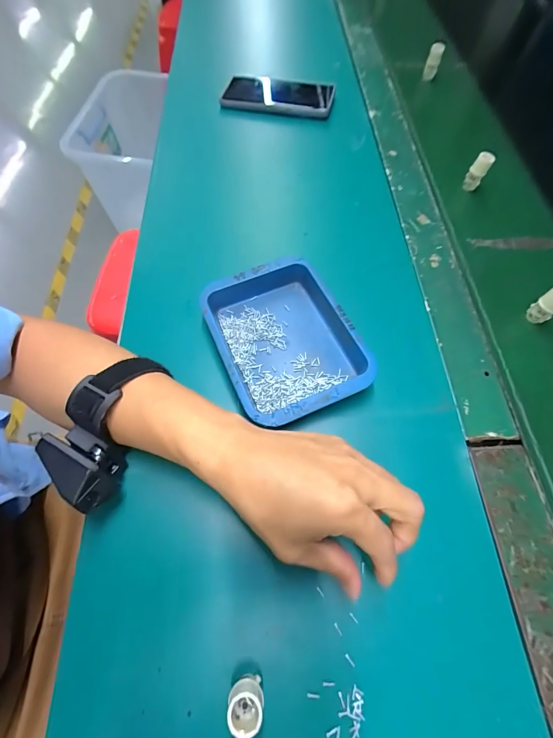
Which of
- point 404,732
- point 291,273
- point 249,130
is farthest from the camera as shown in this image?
point 249,130

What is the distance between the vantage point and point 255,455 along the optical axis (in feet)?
0.683

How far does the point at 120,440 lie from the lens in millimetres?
253

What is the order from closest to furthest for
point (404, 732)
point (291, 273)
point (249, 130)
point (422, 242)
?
point (404, 732)
point (291, 273)
point (422, 242)
point (249, 130)

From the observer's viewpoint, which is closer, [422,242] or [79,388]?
[79,388]

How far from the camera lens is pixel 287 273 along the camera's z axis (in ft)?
1.144

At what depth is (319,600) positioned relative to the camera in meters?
0.242

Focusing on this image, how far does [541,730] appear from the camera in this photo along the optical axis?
0.690 ft

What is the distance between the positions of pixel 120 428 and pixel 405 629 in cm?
24.0

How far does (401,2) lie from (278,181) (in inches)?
22.85

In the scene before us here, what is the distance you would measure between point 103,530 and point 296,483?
0.170 m

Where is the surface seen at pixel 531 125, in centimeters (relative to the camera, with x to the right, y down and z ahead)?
(55.0, -52.4, 74.2)

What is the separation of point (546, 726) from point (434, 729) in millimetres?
69

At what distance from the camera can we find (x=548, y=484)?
0.942 ft

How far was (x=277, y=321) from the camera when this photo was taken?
34.0 centimetres

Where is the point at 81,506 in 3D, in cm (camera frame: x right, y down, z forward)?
(-13.1, 9.3, 23.1)

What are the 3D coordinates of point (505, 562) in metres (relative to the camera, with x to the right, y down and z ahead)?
(0.167, 0.141, 0.251)

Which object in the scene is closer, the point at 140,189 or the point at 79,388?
the point at 79,388

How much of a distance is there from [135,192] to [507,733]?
1236 millimetres

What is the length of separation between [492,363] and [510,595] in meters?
0.190

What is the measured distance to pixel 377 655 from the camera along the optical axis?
0.227 metres

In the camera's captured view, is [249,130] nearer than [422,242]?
No

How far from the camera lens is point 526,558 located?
25.2 cm
